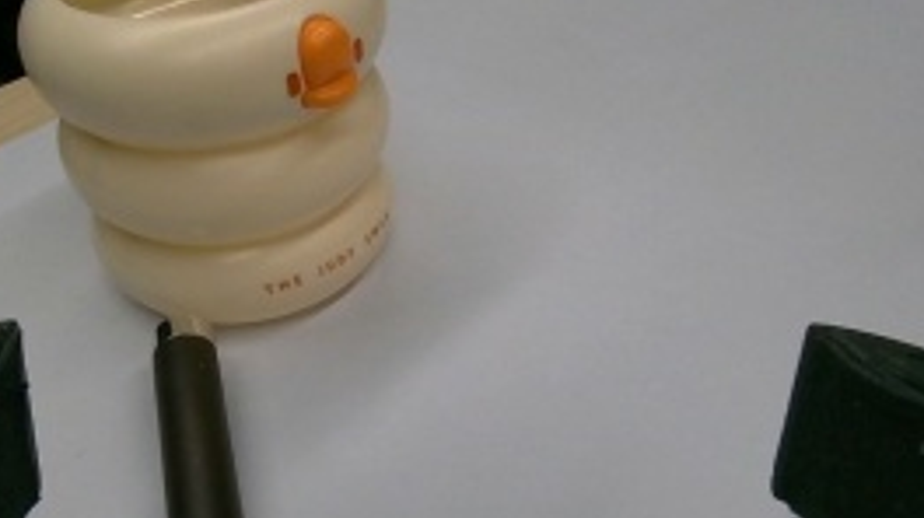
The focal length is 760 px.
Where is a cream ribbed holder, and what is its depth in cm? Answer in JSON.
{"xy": [201, 29], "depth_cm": 17.9}
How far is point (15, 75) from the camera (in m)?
0.953
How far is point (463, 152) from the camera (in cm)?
31.0
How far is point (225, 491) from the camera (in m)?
0.186
